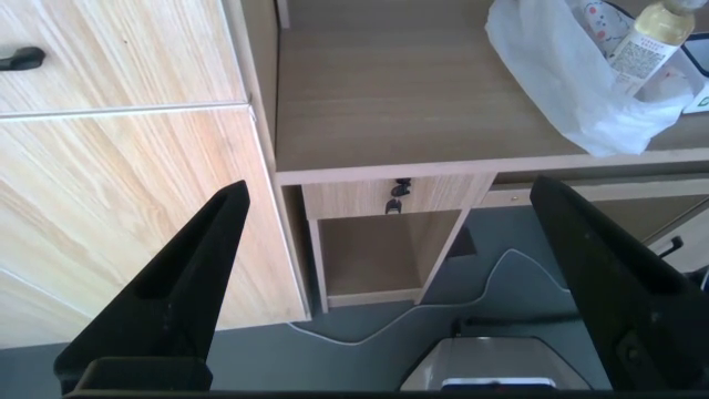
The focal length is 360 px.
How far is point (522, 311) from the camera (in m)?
1.104
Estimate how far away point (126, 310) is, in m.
0.076
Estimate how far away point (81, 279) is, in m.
0.681
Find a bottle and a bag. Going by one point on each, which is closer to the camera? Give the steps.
Bottle: at (663, 27), depth: about 44.6 cm
Bag: at (540, 31), depth: about 53.7 cm
Comparison: 44.6 < 53.7
Closer: bottle
